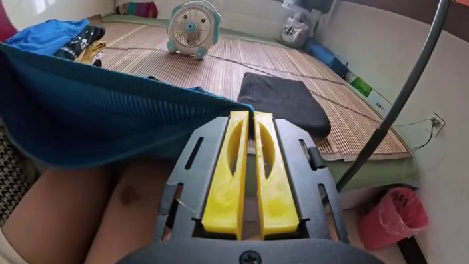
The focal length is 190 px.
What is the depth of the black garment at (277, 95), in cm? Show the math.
Real span ≈ 37.9 cm
Endpoints: (243, 80), (328, 118)
Apparent span = √((328 − 243)² + (118 − 80)²) = 93 px
Depth = focal length × real span / apparent span = 190 × 37.9 / 93 = 77.4 cm
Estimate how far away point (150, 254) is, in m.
0.042
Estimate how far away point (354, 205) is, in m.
1.041
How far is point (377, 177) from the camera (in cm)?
66.3
